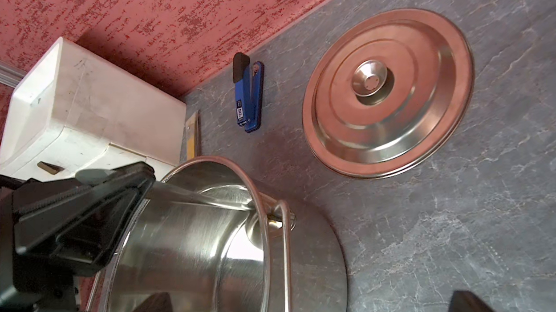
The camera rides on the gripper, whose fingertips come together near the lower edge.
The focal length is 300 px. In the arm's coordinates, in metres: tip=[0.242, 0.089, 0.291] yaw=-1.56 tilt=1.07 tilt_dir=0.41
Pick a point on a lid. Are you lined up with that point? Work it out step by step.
Lid: at (392, 78)
Going straight down, the gripper lands at: (468, 308)
Error right in the image ≈ -0.035 m
Error up in the image ≈ 0.270 m
Image right, in the arm's axes = (cos(yaw), sin(yaw)) = (cos(-1.56), sin(-1.56)) = (0.011, -1.000)
Image up, in the arm's axes = (-sin(yaw), cos(yaw)) = (1.000, 0.011)
Move = error right × image right + error up × image up = -0.035 × (0.011, -1.000) + 0.270 × (1.000, 0.011) = (0.270, 0.038) m
Target = tip + move = (0.242, 0.089) + (0.270, 0.038) = (0.512, 0.127) m
Distance to move = √(0.270² + 0.038²) = 0.273 m
Lined up (within 0.02 m)? 0.273 ≥ 0.02, so no
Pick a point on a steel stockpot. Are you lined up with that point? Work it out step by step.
Steel stockpot: at (250, 272)
Going straight down, the gripper lands at: (468, 308)
Error right in the image ≈ -0.301 m
Error up in the image ≈ 0.042 m
Image right, in the arm's axes = (cos(yaw), sin(yaw)) = (cos(-1.56), sin(-1.56)) = (0.011, -1.000)
Image up, in the arm's axes = (-sin(yaw), cos(yaw)) = (1.000, 0.011)
Move = error right × image right + error up × image up = -0.301 × (0.011, -1.000) + 0.042 × (1.000, 0.011) = (0.039, 0.301) m
Target = tip + move = (0.242, 0.089) + (0.039, 0.301) = (0.281, 0.390) m
Distance to move = √(0.039² + 0.301²) = 0.304 m
Lined up (within 0.02 m)? 0.304 ≥ 0.02, so no
